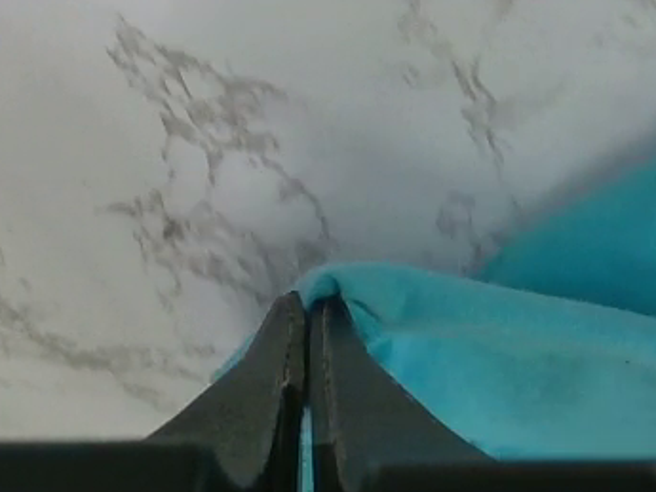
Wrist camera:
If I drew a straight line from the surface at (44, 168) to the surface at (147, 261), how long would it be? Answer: ~4.0 cm
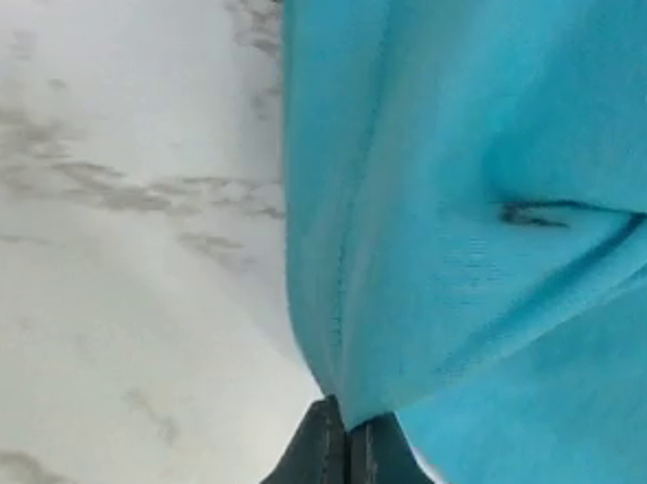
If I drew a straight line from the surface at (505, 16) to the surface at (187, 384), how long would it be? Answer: ~12.2 cm
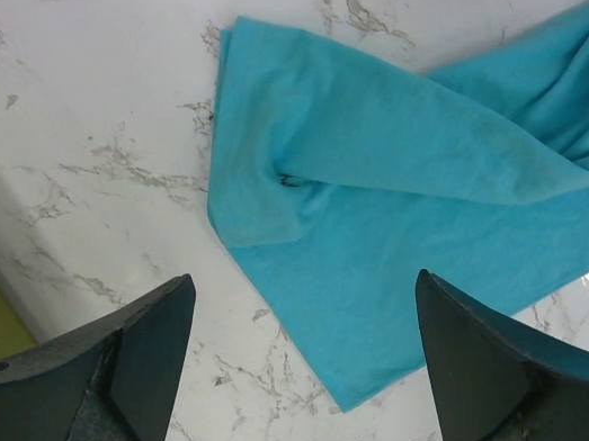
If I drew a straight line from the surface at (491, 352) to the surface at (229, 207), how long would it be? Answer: ~21.1 cm
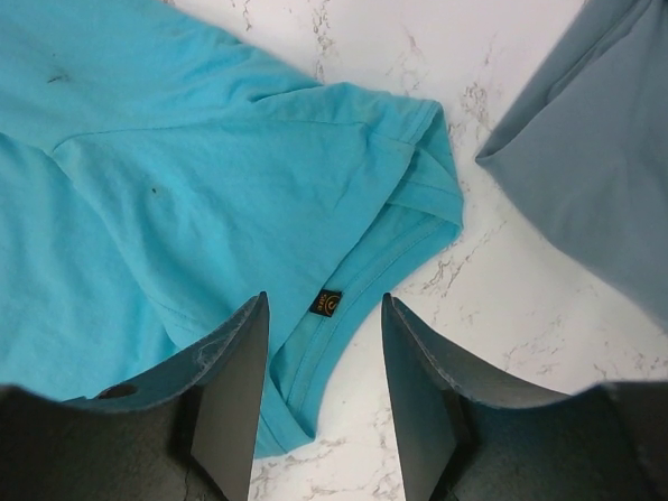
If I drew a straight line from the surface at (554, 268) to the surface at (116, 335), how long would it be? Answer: ~28.6 cm
